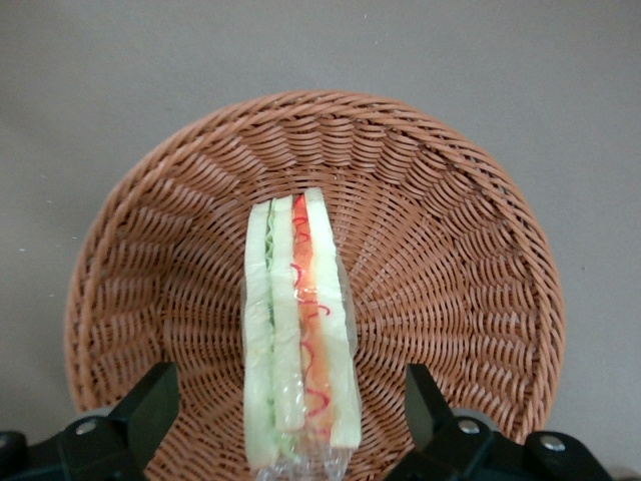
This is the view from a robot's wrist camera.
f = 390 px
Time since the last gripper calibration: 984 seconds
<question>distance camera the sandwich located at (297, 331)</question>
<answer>17.8 cm.</answer>
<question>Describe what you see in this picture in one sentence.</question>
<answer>A wrapped sandwich with white bread and red and green filling lies in a round brown wicker basket on a grey surface, with two black gripper fingers at the bottom edge.</answer>
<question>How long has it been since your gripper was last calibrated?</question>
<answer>984 seconds</answer>
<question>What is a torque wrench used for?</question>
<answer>It tightens a bolt or nut to a specific torque.</answer>
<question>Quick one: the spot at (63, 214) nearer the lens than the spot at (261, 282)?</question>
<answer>No.</answer>
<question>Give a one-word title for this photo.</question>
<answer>Sandwich</answer>
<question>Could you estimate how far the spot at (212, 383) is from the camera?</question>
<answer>26.8 cm.</answer>
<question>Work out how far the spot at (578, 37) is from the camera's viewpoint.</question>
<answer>27.7 cm.</answer>
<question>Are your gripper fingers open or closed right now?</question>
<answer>Open</answer>
